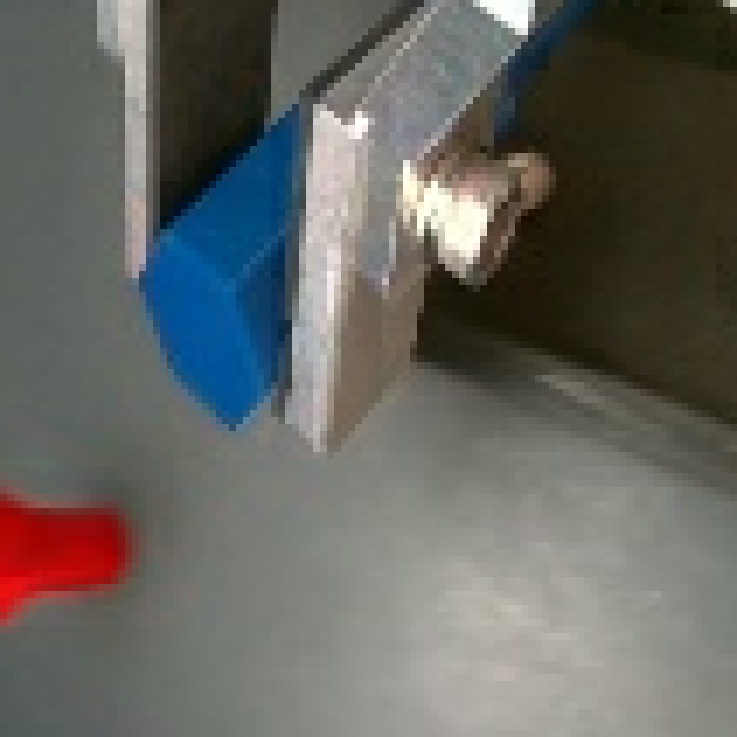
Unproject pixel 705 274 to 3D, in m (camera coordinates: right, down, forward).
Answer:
(0.065, -0.013, 0.227)

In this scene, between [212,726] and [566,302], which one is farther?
[212,726]

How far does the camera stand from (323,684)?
25.0cm

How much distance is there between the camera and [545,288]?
236 millimetres

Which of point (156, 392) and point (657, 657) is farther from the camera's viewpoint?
point (156, 392)

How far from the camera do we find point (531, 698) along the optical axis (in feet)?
0.78

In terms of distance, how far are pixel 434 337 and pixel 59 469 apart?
12.0cm

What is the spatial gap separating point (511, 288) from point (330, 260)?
117 mm

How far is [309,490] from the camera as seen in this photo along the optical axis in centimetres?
25.5

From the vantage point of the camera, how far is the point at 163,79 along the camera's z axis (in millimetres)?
138

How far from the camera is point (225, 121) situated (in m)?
0.15

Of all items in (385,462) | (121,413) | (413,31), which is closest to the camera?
(413,31)

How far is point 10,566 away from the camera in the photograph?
21.2cm

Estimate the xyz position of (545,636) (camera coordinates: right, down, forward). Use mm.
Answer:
(37, 43, 237)

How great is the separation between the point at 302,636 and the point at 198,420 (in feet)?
0.15

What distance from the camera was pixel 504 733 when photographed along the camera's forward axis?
0.24 m

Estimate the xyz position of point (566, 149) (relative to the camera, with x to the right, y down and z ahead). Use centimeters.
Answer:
(3.9, -3.3, 23.7)

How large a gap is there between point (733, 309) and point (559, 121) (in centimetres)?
4.5

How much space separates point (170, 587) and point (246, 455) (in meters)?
0.03

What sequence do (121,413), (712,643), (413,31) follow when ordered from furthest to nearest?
(121,413) > (712,643) > (413,31)

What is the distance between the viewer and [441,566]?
9.63 inches

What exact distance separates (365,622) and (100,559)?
6.4cm
